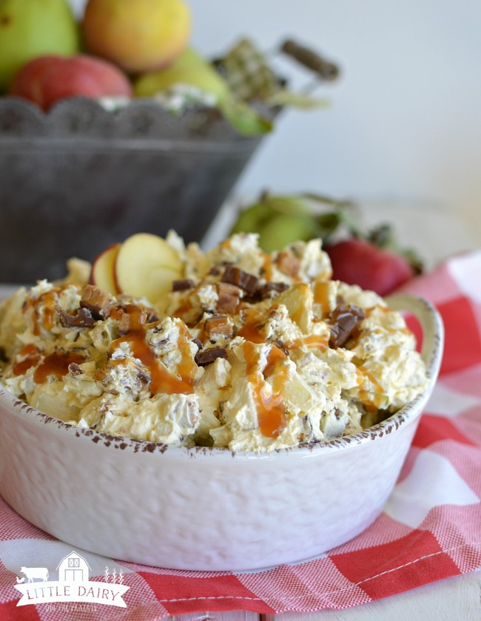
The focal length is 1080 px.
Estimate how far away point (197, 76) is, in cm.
76.0
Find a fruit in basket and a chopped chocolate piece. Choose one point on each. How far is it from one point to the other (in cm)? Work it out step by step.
Fruit in basket: at (68, 80), depth ≈ 69.7 cm
Chopped chocolate piece: at (344, 324), depth ≈ 54.8 cm
Difference across the image ≈ 22.6 cm
Depth difference = 69.7 - 54.8 = 14.9 cm
Total distance = √(difference across the image² + depth difference²) = √(22.6² + 14.9²) = 27.1 cm
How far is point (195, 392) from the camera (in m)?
0.504
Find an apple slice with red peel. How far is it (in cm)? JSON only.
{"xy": [146, 267], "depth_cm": 60.0}
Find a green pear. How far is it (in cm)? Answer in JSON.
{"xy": [184, 75], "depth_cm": 75.5}
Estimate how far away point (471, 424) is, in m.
0.643
